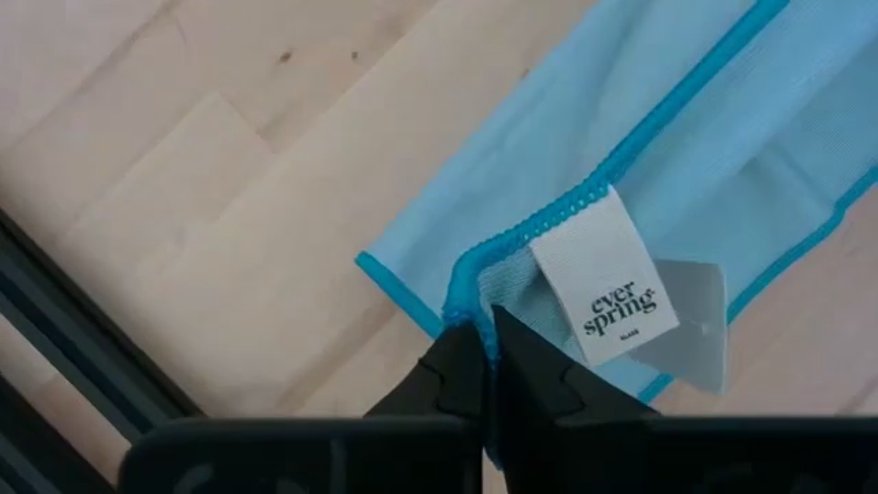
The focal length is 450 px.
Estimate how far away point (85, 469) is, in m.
0.190
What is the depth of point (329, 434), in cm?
3.5
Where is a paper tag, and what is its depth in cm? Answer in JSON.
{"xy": [590, 253], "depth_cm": 10.4}
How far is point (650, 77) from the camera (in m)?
0.191
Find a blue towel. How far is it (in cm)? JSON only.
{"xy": [666, 63], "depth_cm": 19.0}
